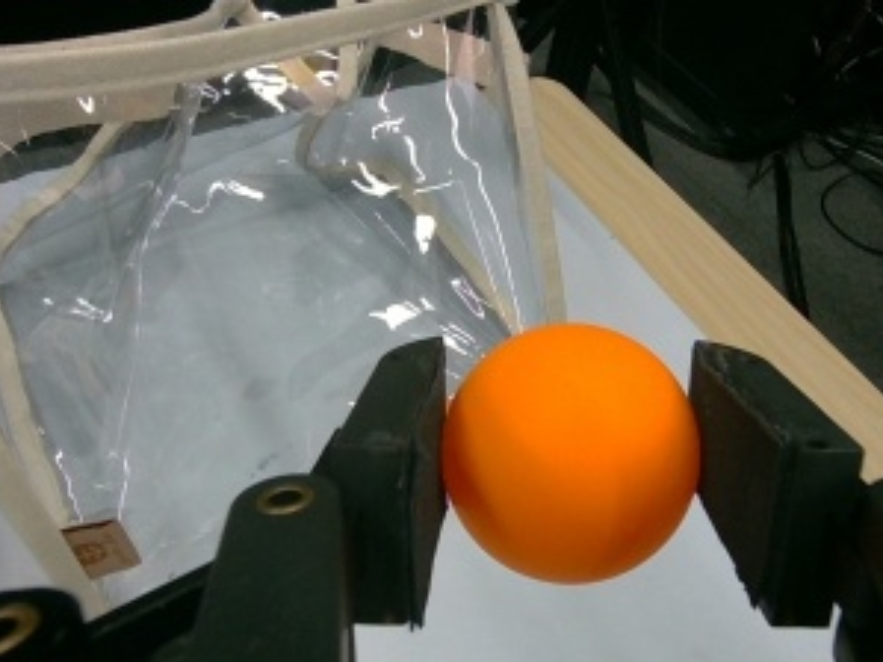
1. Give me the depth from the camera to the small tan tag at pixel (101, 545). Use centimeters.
24.0
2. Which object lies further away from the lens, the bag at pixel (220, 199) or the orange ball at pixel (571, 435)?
bag
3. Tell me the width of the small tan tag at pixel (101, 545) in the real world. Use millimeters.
19
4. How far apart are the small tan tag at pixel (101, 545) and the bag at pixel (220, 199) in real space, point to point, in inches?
9.3
